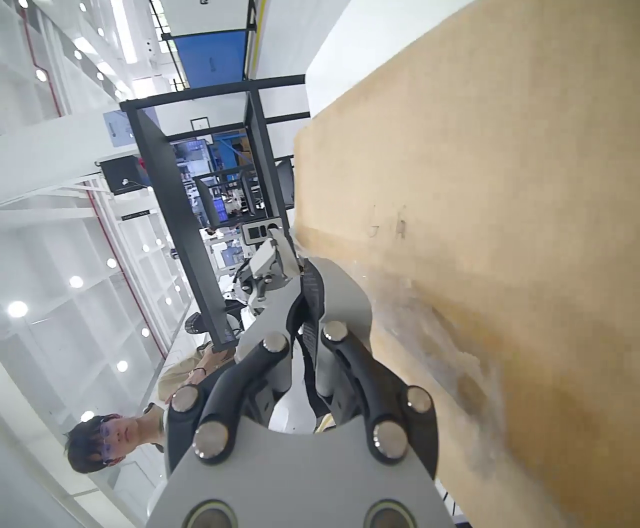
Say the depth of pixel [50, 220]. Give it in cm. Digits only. 321.1
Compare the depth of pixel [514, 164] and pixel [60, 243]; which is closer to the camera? pixel [514, 164]
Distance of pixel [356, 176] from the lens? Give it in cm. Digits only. 15.5
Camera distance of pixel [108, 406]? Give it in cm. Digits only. 333.7
